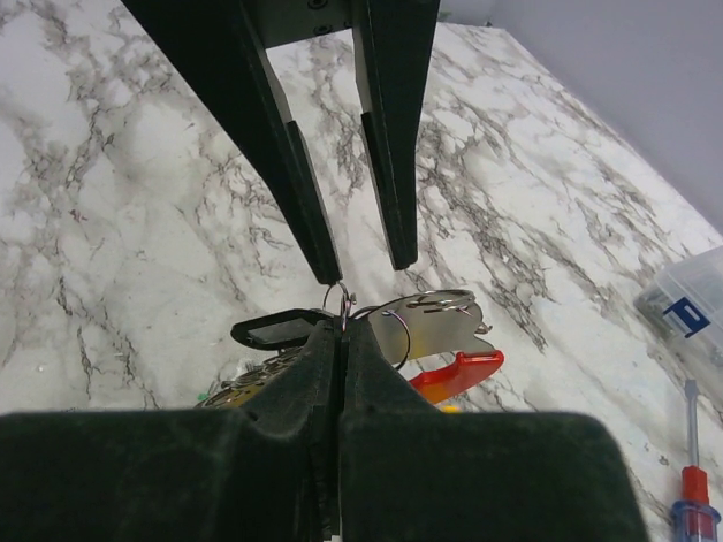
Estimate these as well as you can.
Estimate, in the real 3D scene, the distance from the point at (233, 65) to the point at (604, 243). [cm] No need to be exact. -> 44 cm.
depth check: the point at (233, 65) beyond the point at (604, 243)? Reply YES or NO. -> NO.
Range to the point at (165, 391)? [cm] No need to be exact. -> 26 cm.
Find the distance between the point at (316, 360) and the camera. [cm] No need to be exact. -> 10 cm.
